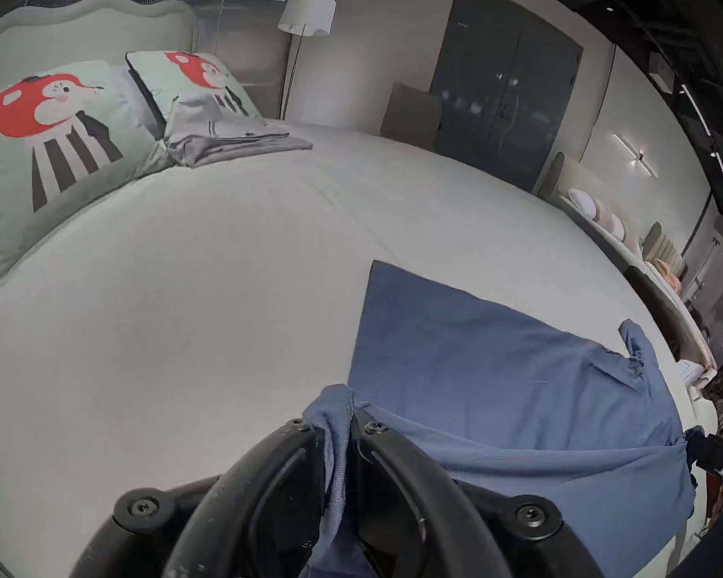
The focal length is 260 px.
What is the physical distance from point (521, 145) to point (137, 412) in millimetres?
3160

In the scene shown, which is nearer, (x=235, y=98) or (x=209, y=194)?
(x=209, y=194)

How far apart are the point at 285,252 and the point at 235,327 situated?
3.95 inches

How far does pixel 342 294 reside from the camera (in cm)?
21.4

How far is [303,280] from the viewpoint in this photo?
0.216 m

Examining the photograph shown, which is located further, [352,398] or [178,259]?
[178,259]

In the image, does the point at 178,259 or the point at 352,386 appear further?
the point at 178,259

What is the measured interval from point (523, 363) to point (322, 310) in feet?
0.593

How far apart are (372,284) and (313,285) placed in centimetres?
5.4

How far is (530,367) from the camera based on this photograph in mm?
191

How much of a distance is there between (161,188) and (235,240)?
0.728ft

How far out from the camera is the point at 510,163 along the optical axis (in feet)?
7.443

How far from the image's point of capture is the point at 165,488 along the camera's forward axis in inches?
3.04

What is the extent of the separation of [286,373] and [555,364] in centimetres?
24.3

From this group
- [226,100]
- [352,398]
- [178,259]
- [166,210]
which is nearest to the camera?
[352,398]

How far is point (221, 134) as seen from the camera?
494 millimetres

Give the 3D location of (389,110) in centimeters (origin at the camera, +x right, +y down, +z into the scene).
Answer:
(21.3, -122.3, 149.0)

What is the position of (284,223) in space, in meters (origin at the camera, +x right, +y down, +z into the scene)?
(-0.088, -0.077, 0.280)

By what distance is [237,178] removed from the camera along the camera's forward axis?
35.9 centimetres

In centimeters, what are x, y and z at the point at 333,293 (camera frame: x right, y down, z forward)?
(-2.3, 0.4, 21.3)

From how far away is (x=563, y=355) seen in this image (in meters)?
0.208

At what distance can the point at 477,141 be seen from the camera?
7.195 feet

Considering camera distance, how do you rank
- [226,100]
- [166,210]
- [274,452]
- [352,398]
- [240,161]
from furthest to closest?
1. [226,100]
2. [240,161]
3. [166,210]
4. [352,398]
5. [274,452]
